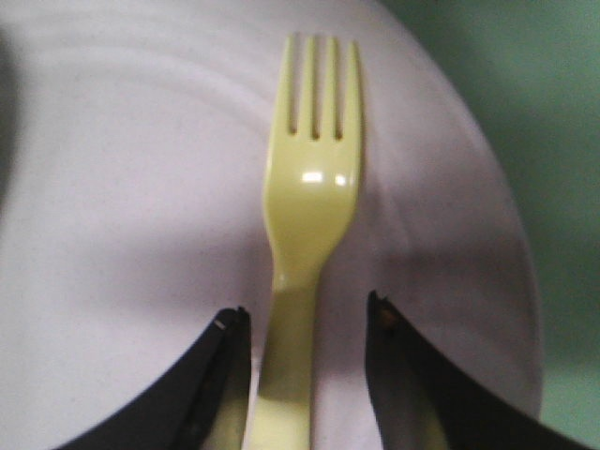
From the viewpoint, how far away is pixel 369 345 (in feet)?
0.364

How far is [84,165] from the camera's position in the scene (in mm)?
129

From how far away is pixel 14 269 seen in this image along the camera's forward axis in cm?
13.6

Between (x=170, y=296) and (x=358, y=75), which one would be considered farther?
(x=170, y=296)

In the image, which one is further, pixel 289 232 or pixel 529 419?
pixel 289 232

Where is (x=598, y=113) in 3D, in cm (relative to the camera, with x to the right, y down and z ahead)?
(7.6, -2.5, 11.8)

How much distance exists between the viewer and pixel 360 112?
113mm

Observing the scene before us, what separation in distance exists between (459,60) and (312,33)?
0.039 metres

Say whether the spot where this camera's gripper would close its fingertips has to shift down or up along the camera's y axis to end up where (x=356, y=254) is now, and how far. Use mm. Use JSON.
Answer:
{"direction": "up", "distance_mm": 21}

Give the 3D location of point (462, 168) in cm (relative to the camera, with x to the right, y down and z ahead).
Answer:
(3.6, -1.0, 10.0)

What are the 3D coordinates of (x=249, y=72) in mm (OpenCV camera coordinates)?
(-12, -36, 119)

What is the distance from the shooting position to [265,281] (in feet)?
0.432

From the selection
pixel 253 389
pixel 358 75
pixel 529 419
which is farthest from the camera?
pixel 253 389

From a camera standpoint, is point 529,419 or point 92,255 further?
point 92,255

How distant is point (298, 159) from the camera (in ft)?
0.389

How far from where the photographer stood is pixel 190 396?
0.075 meters

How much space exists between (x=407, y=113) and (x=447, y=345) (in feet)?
0.195

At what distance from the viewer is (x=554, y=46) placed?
11.6cm

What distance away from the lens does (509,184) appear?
0.407 ft

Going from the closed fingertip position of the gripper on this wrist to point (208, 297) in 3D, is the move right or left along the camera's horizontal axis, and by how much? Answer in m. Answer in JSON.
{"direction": "left", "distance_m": 0.029}

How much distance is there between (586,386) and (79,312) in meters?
0.148

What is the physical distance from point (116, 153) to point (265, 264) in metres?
0.051

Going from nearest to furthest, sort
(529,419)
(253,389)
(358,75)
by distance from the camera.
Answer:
(529,419)
(358,75)
(253,389)

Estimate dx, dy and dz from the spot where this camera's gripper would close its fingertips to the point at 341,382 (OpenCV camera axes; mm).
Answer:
(10, 17, 19)

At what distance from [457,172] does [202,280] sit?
75mm

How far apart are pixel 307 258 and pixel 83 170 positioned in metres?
0.067

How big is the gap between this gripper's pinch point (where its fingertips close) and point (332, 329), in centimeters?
1.8
